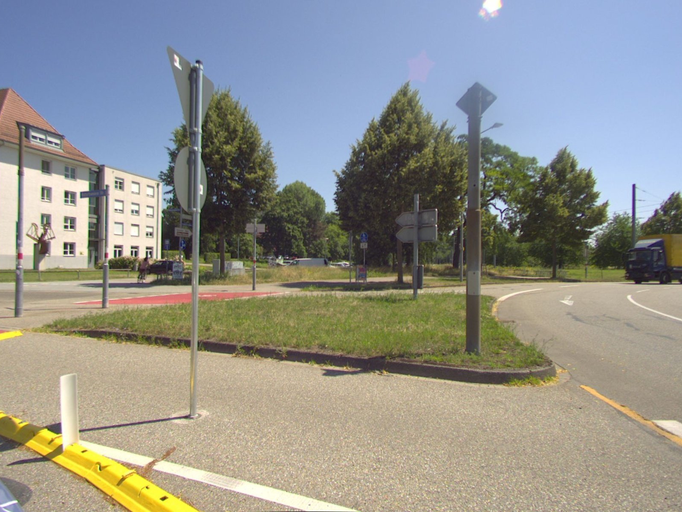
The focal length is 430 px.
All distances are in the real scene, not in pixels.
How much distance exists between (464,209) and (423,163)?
5.98 metres

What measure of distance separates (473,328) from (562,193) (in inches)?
1350

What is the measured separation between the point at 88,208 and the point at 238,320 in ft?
154

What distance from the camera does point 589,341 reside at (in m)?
8.03

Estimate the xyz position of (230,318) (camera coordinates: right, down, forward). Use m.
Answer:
(-2.21, 1.21, 8.38)

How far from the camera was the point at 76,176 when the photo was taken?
44.8m

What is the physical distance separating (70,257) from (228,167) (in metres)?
30.1

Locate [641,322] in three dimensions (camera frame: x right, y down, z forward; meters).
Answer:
(7.03, 1.52, 10.51)

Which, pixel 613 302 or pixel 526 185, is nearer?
pixel 613 302

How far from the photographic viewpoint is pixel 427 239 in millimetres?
13851

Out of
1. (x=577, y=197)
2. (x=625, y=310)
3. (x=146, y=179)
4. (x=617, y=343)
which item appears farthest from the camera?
(x=146, y=179)

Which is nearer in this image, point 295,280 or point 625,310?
point 625,310

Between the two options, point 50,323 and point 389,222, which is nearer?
point 50,323

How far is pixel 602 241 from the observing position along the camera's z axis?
7734 centimetres

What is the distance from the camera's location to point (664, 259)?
33.3m

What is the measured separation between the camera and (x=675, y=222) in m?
51.7

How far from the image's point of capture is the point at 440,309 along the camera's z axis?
1120 cm

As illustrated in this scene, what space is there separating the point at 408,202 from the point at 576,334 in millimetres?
15665

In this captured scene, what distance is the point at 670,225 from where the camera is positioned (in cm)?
5359

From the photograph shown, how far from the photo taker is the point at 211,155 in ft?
12.5

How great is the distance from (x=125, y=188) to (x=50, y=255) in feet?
43.7

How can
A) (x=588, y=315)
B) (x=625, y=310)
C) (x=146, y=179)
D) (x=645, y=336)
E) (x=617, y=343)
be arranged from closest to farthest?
1. (x=617, y=343)
2. (x=645, y=336)
3. (x=588, y=315)
4. (x=625, y=310)
5. (x=146, y=179)

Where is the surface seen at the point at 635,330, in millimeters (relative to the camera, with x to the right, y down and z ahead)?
(6152, 1527, 9388)
